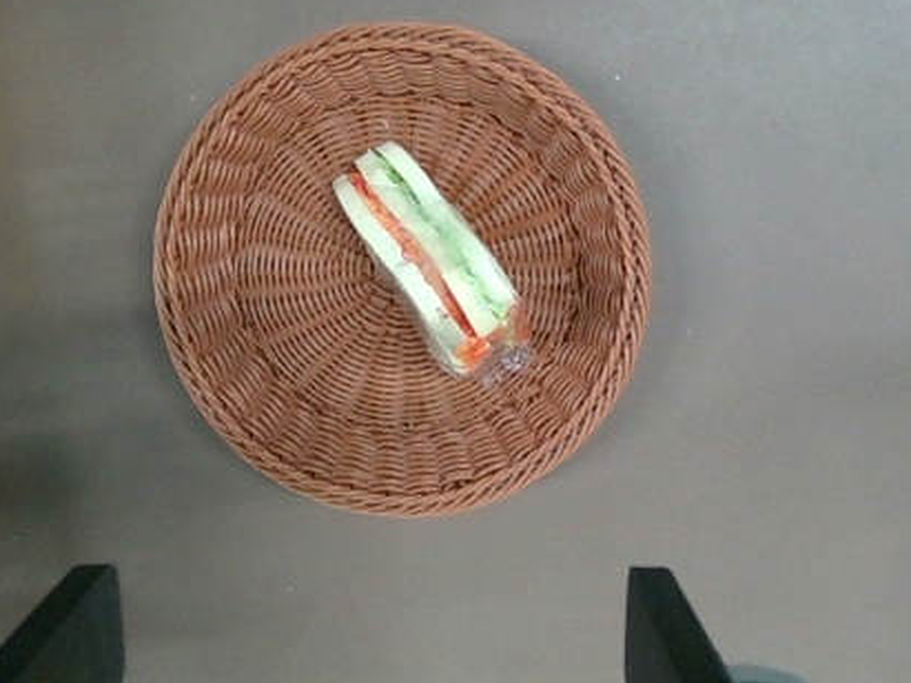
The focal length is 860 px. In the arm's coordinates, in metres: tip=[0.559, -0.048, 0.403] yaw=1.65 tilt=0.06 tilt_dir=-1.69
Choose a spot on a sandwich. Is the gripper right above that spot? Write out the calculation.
Sandwich: at (466, 304)
Where the gripper would land: (453, 312)
Offset right in the image ~ 0.007 m
Offset up in the image ~ 0.004 m
Image right, in the arm's axes = (cos(yaw), sin(yaw)) = (cos(1.65), sin(1.65)) = (-0.079, 0.997)
Image up, in the arm's axes = (-sin(yaw), cos(yaw)) = (-0.997, -0.079)
Move = offset right * image right + offset up * image up = 0.007 * (-0.079, 0.997) + 0.004 * (-0.997, -0.079) = (-0.005, 0.007) m
Goal = tip + move = (0.559, -0.048) + (-0.005, 0.007) = (0.554, -0.041) m
Length of the move = sqrt((-0.005)**2 + 0.007**2) = 0.009 m
Lined up (within 0.02 m)? 0.009 < 0.02, so yes
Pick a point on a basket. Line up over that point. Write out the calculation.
Basket: at (298, 353)
Where the gripper would land: (453, 312)
Offset right in the image ~ -0.104 m
Offset up in the image ~ -0.040 m
Image right, in the arm's axes = (cos(yaw), sin(yaw)) = (cos(1.65), sin(1.65)) = (-0.079, 0.997)
Image up, in the arm's axes = (-sin(yaw), cos(yaw)) = (-0.997, -0.079)
Move = offset right * image right + offset up * image up = -0.104 * (-0.079, 0.997) + (-0.040) * (-0.997, -0.079) = (0.048, -0.101) m
Goal = tip + move = (0.559, -0.048) + (0.048, -0.101) = (0.607, -0.149) m
Length of the move = sqrt(0.048**2 + (-0.101)**2) = 0.112 m
Lined up already (within 0.02 m)? 0.112 >= 0.02, so no
